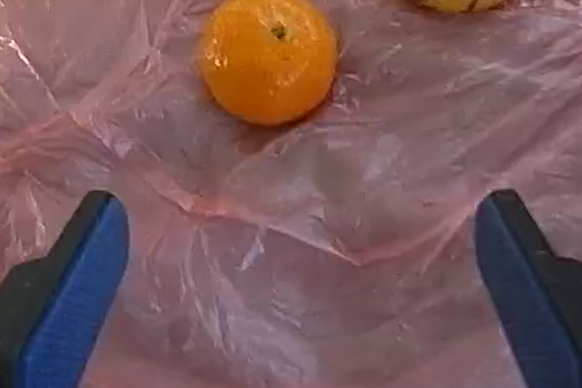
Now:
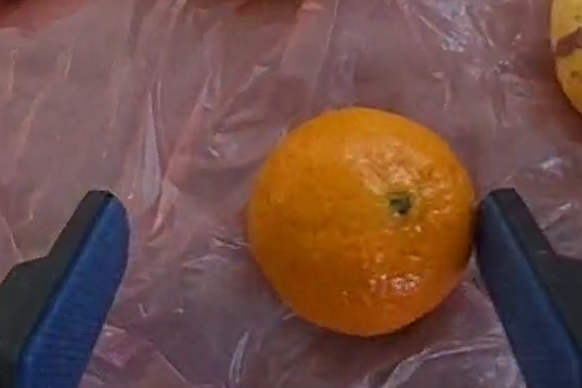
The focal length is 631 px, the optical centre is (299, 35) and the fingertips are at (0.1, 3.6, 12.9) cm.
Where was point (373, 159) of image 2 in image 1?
[264, 9]
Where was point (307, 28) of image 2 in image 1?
out of view
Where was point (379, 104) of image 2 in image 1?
out of view
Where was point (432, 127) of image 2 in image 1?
out of view
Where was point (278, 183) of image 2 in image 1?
[215, 25]
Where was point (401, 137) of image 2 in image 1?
out of view
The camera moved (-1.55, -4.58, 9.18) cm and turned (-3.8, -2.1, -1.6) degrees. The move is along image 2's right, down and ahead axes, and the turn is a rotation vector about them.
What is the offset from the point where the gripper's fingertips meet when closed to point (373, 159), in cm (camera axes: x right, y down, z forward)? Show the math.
Match in image 1: (264, 9)
Lens distortion: small
With the camera's turn undone = (264, 9) rotated by (3.8, 2.1, 1.6) degrees = (288, -34)
Shift in y = -34 − 159 = -193 px
Pixels from centre = -34 − 35 = -69 px
Depth = (focal length × move down − pixels from centre × move ahead) ÷ shift = (631 × (-4.58) − (-69) × 9.18) ÷ (-193) = (-2889.98 − (-633.42)) ÷ (-193) = -2256.56 ÷ (-193) = 11.7 cm
Right of the camera = (x − centre x) × depth ÷ focal length = (373 − 299) × 11.7 ÷ 631 = 1.4 cm
Down from the camera = (y − centre y) × depth ÷ focal length = (159 − 35) × 11.7 ÷ 631 = 2.3 cm
From the fingertips = (right, down, depth) − fingertips = (1.4, 2.3, 11.7) − (0.1, 3.6, 12.9) = (1.3, -1.3, -1.2) cm
Between the fingers? maybe
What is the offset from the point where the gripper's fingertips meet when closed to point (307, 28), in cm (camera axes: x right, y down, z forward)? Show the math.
Match in image 1: out of view, so can't triangulate
Depth by eye ≈ 15.1 cm
Right of the camera = (x − centre x) × depth ÷ focal length = (307 − 299) × 15.1 ÷ 631 = 0.2 cm
Down from the camera = (y − centre y) × depth ÷ focal length = (28 − 35) × 15.1 ÷ 631 = -0.2 cm
From the fingertips = (right, down, depth) − fingertips = (0.2, -0.2, 15.1) − (0.1, 3.6, 12.9) = (0.1, -3.8, 2.2) cm
Between the fingers? no
